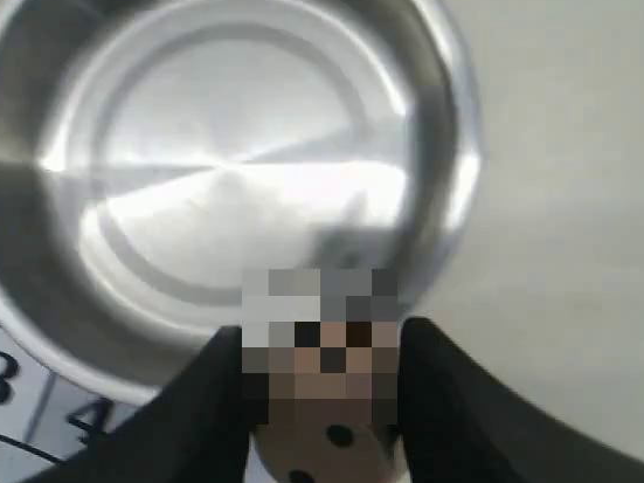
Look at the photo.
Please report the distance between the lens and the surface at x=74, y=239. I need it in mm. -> ~231 mm
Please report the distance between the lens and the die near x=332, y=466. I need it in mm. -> ~119 mm
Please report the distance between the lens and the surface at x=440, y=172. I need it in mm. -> ~207 mm
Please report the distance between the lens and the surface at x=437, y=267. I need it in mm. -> ~200 mm
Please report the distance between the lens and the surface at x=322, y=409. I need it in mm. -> ~112 mm
